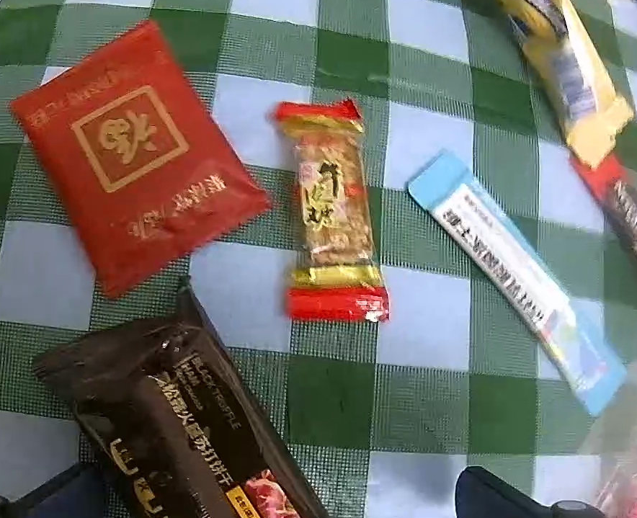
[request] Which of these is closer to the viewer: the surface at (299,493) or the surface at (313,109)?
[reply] surface at (299,493)
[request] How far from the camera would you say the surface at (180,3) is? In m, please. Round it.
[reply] 0.19
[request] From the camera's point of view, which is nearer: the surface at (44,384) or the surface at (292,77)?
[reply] surface at (44,384)
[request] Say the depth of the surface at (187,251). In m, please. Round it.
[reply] 0.17
